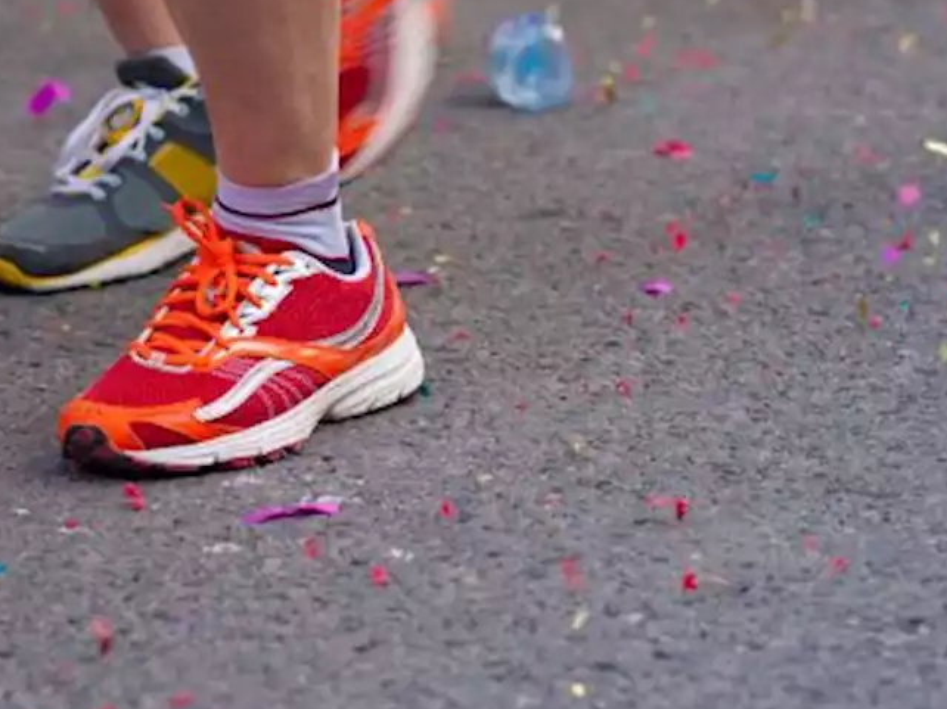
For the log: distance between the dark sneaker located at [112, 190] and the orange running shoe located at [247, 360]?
0.44 m
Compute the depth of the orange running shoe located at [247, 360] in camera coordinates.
2.25 m
